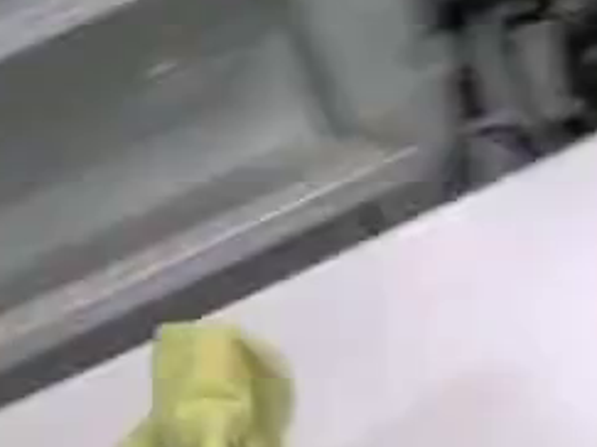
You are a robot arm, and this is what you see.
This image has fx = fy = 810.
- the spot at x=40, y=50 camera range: 1.3 m.
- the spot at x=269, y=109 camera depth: 1.4 m.
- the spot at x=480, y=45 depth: 1.4 m.
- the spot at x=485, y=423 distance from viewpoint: 0.4 m.
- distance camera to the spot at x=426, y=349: 0.5 m.
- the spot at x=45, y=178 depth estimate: 1.3 m.
